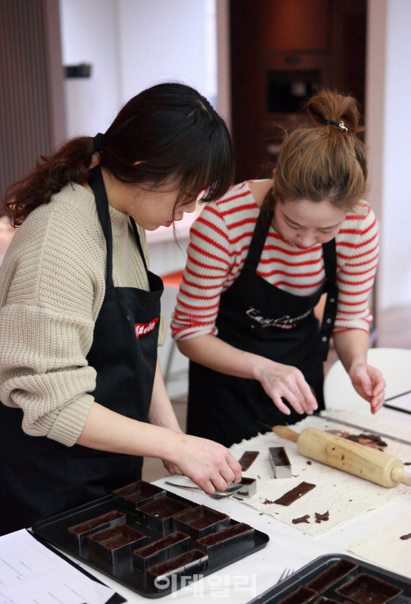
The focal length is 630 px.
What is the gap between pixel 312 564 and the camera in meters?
0.90

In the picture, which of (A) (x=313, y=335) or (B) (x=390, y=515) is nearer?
(B) (x=390, y=515)

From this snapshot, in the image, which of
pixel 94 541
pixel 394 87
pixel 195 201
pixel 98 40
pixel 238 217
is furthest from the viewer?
pixel 98 40

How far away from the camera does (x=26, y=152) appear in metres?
4.31

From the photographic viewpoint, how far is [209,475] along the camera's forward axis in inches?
39.6

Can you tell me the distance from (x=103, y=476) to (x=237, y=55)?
4336 mm

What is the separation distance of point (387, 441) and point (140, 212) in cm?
73

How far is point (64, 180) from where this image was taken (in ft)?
3.49

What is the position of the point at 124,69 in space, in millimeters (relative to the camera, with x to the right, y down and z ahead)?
(-726, -2097, 5634)

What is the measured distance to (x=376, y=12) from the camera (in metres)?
4.04

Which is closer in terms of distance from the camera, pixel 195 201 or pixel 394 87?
pixel 195 201

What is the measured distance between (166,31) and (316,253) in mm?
4783

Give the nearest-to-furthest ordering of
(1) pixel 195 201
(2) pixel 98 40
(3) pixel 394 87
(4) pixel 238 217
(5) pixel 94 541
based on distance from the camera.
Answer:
(5) pixel 94 541 → (1) pixel 195 201 → (4) pixel 238 217 → (3) pixel 394 87 → (2) pixel 98 40

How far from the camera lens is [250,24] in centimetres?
473

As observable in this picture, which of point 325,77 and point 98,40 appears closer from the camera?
point 325,77

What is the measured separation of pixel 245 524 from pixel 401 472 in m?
0.34

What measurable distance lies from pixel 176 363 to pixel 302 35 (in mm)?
2760

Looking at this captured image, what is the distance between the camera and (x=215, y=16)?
4.75 m

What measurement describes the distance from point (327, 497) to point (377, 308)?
3363 mm

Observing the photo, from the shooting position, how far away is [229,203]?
1466mm

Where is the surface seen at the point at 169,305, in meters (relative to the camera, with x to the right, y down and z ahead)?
(-0.19, 0.02, 3.26)

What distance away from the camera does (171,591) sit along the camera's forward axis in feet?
2.72

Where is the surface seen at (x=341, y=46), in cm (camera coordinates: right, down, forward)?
(97, -182, 445)
